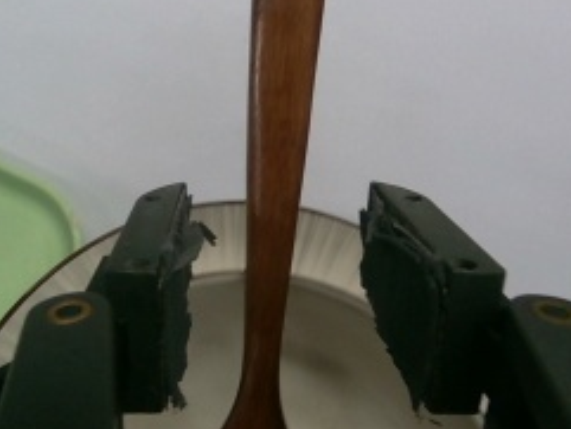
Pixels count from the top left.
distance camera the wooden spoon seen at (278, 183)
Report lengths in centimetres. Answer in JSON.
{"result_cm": 8.9}

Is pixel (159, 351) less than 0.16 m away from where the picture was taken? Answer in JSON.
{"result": true}

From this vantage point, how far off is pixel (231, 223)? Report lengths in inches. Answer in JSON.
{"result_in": 6.8}

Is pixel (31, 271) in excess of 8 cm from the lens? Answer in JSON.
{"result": true}

